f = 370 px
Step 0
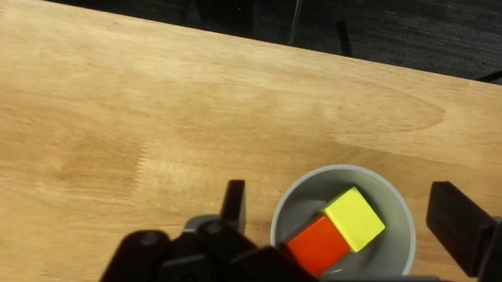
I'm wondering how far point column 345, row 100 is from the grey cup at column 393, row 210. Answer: ~10.2cm
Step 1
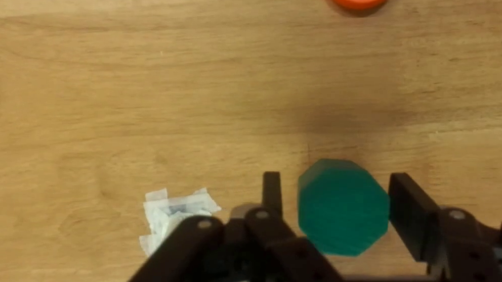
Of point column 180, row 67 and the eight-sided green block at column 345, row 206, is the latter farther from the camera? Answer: No
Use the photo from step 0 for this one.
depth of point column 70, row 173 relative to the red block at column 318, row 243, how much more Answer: ~4.7cm
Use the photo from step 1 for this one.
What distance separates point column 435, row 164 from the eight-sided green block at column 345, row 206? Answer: ~7.5cm
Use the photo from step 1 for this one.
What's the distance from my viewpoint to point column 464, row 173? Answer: ~19.1cm
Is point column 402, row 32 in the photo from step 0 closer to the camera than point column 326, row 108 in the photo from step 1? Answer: No
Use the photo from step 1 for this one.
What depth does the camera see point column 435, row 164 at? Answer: ~19.3cm
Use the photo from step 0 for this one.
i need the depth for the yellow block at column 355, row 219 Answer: ~23.4cm
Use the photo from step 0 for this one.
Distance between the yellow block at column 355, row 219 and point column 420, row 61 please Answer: ~99.4cm
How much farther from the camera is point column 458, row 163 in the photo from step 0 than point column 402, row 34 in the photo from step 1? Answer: 9.3cm
